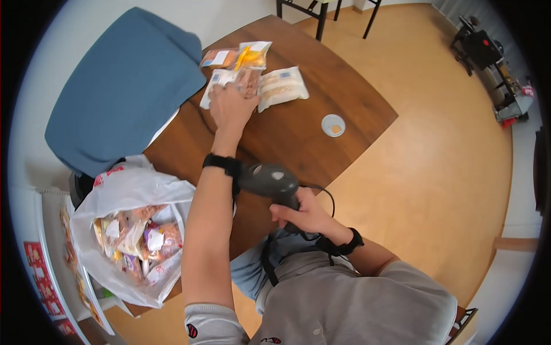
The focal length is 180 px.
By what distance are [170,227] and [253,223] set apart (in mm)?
212

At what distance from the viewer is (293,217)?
0.299 m

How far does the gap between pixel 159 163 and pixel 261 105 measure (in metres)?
0.323

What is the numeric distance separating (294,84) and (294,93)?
2.6 cm

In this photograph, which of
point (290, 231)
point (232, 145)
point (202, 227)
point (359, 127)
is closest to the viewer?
point (202, 227)

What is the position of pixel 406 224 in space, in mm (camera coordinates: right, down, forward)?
(1027, 424, 1081)

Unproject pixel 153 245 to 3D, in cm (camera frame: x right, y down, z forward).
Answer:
(-30.4, 18.2, 31.9)

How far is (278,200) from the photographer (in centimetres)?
31.1

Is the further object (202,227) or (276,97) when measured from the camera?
(276,97)

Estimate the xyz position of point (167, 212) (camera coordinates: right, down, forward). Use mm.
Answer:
(-286, 107, 380)

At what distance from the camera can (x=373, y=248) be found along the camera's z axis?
0.322 m

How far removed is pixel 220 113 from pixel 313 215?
10.72 inches

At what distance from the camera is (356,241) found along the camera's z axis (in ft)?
1.085

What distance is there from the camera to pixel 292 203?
1.016 feet

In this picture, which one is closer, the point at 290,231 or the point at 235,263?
the point at 290,231

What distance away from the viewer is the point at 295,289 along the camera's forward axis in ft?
1.004

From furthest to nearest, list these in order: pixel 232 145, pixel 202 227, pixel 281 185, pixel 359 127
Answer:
pixel 359 127, pixel 232 145, pixel 281 185, pixel 202 227

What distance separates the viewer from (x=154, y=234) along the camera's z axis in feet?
1.077

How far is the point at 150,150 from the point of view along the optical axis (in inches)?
16.35

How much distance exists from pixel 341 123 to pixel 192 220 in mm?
385

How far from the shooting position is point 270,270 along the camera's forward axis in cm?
38.5

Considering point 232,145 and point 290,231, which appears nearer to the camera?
point 232,145

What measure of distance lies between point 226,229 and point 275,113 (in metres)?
0.299
